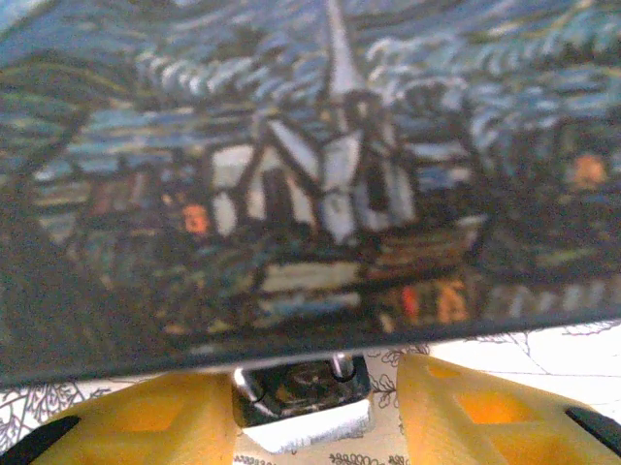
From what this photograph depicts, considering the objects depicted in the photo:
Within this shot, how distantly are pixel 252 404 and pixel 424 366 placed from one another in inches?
1.45

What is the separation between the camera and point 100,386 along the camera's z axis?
4.15 inches

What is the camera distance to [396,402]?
10.3 centimetres

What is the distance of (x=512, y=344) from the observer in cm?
10.4

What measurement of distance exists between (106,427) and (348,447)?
0.065m

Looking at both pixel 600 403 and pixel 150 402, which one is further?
pixel 600 403

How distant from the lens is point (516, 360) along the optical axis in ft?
0.340

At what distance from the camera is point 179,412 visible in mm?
67

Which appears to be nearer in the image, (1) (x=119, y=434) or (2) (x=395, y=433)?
(1) (x=119, y=434)

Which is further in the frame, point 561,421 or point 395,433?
point 395,433

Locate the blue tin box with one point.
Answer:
[310,174]

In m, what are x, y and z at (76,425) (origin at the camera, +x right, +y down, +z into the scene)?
(-0.039, 0.032, 0.062)

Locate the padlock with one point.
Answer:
(303, 387)

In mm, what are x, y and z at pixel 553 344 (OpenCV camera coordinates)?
(66, 31, 104)

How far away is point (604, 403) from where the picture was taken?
4.01 inches

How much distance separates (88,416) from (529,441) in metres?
0.073

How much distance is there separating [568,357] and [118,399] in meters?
0.112

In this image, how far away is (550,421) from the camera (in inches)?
2.37

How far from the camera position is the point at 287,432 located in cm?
7.8
